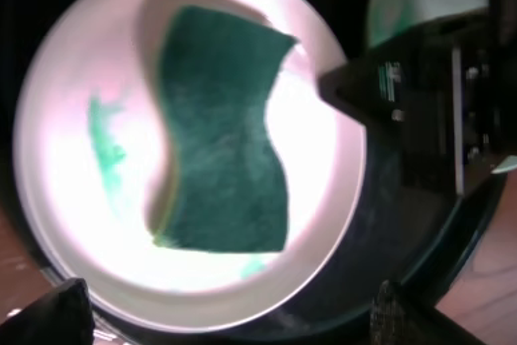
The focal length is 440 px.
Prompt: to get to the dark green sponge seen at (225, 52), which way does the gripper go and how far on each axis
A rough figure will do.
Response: To bring the fingertips to the dark green sponge seen at (225, 52), the gripper must move 0cm left, 2cm up and 13cm forward.

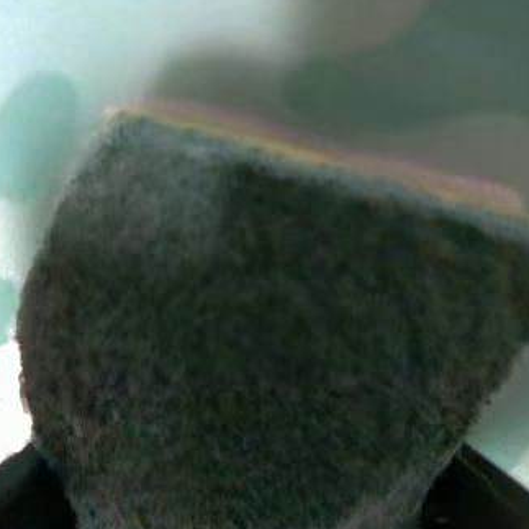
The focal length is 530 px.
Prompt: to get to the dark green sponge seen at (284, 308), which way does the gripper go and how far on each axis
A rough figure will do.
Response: To bring the fingertips to the dark green sponge seen at (284, 308), the gripper must move 1cm right, 4cm up and 1cm back.

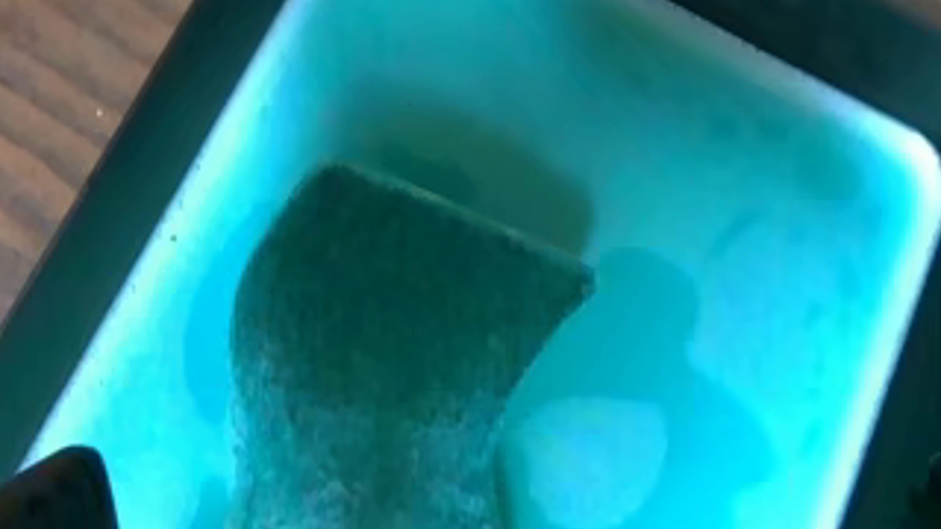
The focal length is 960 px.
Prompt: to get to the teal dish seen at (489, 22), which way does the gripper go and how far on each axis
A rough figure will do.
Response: To bring the fingertips to the teal dish seen at (489, 22), the gripper must move 1cm left, 0cm up and 15cm forward.

